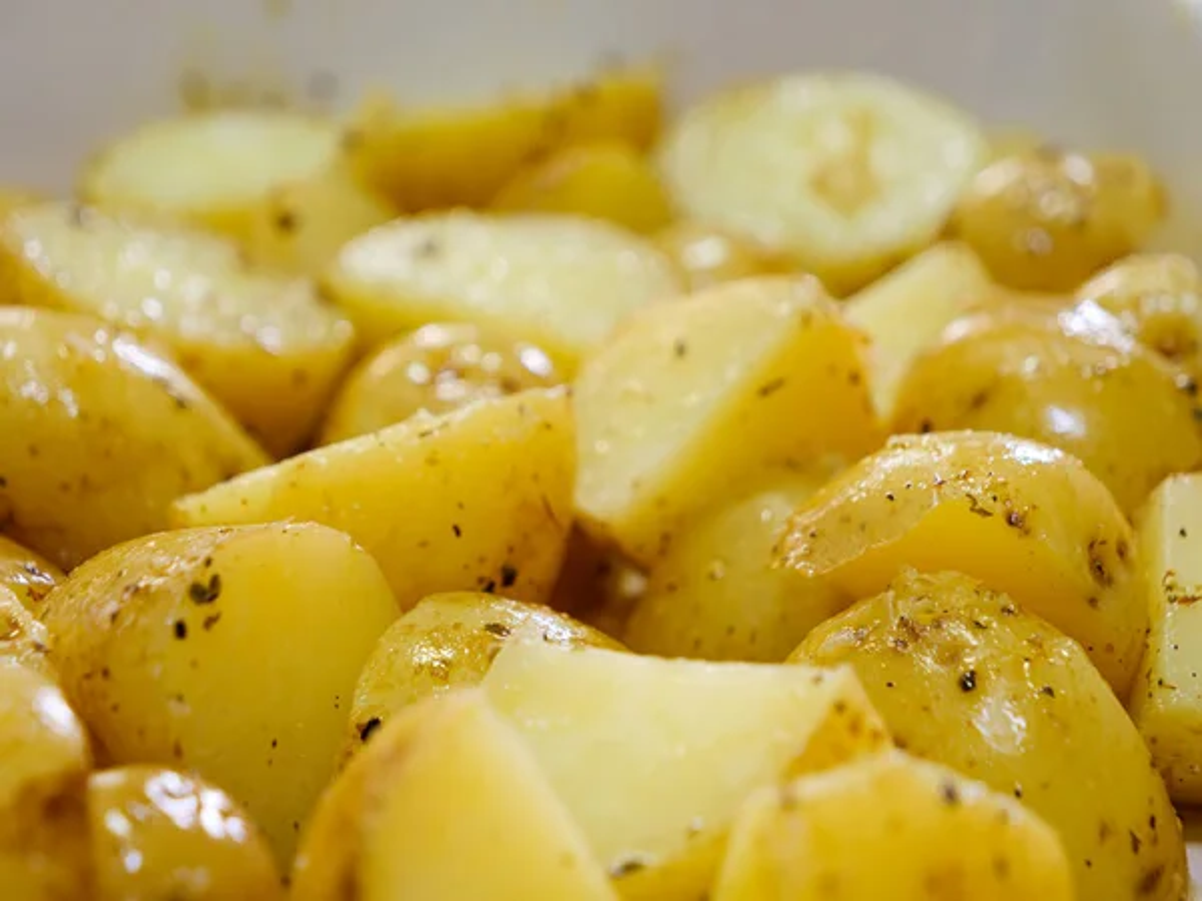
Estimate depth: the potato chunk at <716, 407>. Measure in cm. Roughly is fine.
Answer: Around 29 cm
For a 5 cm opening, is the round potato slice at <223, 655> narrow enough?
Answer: Yes
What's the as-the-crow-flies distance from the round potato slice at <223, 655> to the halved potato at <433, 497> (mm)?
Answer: Around 36 mm
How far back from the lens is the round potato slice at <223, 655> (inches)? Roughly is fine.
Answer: Around 10 in
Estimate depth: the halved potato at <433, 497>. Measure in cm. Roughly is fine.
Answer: Around 27 cm
